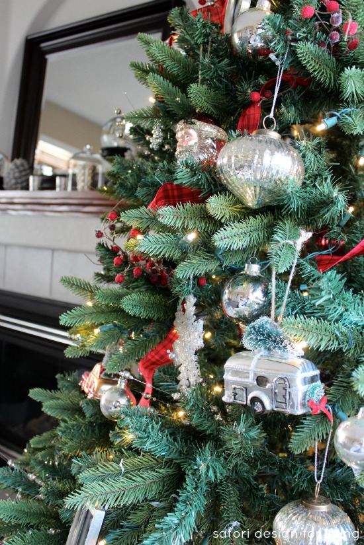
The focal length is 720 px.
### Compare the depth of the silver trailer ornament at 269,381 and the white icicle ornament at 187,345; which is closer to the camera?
the silver trailer ornament

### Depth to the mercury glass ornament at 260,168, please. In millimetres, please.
785 millimetres

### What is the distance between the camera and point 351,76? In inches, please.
31.9 inches

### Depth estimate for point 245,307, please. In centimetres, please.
82.9 centimetres

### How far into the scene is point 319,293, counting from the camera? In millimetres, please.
761 millimetres

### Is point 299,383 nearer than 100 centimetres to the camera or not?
yep

